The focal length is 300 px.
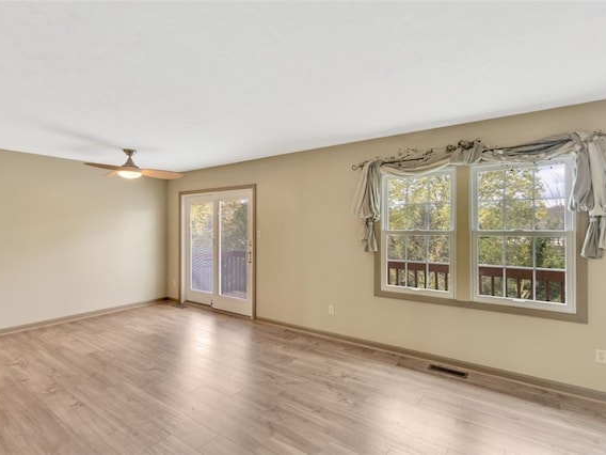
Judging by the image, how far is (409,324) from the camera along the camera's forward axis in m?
3.53

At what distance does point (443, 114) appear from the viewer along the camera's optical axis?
2974mm

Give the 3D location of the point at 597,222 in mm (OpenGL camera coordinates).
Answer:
(2494, 41, -2620)

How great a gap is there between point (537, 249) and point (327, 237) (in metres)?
2.26

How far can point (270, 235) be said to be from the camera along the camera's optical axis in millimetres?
4698

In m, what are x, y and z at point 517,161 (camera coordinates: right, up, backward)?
(2.04, 0.62, -2.92)

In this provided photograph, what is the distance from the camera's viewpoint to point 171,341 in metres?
3.91

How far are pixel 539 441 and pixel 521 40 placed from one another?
8.65 feet

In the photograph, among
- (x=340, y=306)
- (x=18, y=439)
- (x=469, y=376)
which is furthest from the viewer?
(x=340, y=306)

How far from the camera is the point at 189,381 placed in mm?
2873

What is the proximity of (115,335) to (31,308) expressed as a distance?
1504 mm

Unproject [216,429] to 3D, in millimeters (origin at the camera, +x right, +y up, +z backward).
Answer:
(-644, -1491, -2197)

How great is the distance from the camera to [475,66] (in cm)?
209

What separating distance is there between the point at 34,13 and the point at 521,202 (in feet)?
12.9

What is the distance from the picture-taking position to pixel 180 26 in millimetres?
1596

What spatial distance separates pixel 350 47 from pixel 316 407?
2.66 m

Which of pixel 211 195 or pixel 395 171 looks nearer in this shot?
pixel 395 171

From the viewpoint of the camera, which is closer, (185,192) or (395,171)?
(395,171)

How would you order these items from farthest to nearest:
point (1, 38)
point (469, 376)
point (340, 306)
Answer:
point (340, 306) > point (469, 376) > point (1, 38)

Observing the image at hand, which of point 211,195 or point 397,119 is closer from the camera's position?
point 397,119

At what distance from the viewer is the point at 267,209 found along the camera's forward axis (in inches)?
187

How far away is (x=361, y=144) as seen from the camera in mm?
3883

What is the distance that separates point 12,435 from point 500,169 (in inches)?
186
